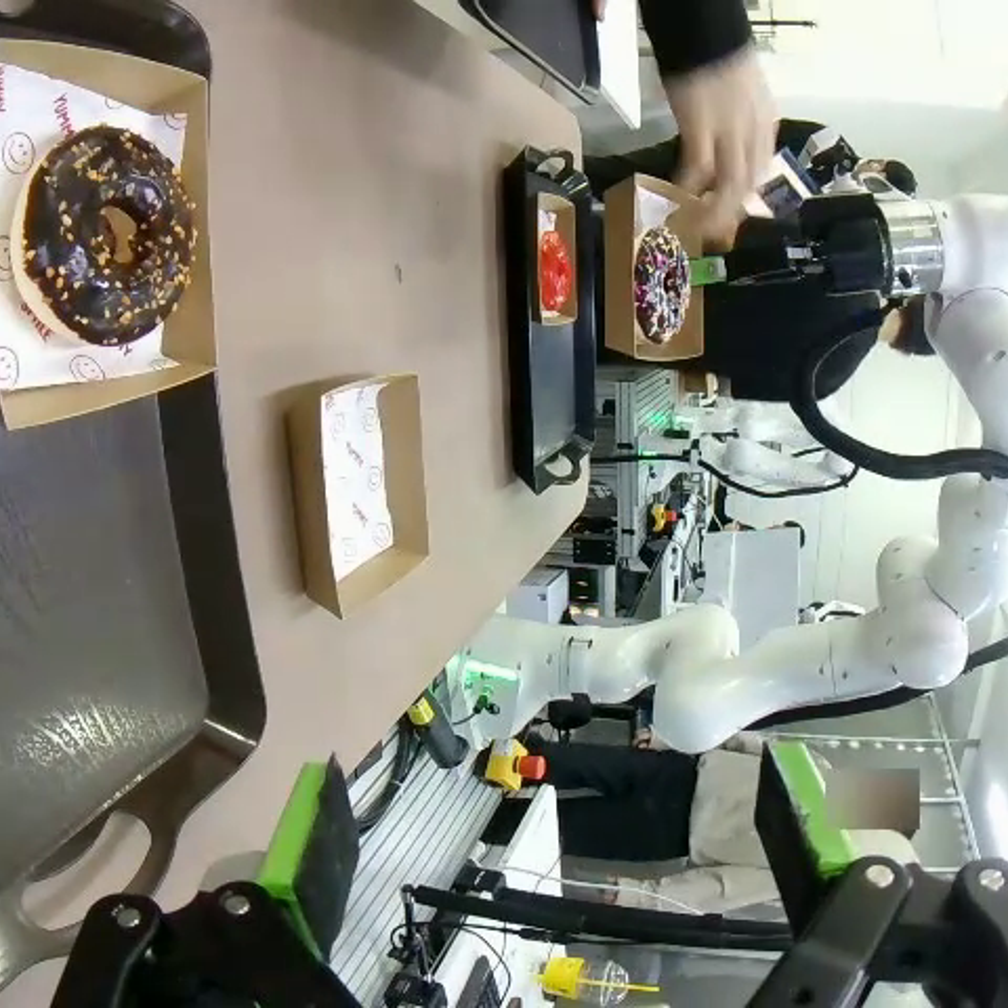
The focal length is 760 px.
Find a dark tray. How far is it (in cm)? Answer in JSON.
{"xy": [553, 358], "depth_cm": 93.7}
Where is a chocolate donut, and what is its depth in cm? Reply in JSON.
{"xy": [106, 292], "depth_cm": 24.4}
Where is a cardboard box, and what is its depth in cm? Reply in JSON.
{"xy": [160, 89], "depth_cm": 26.8}
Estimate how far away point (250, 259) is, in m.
0.387
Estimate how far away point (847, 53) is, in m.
3.533
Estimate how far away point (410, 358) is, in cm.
58.6
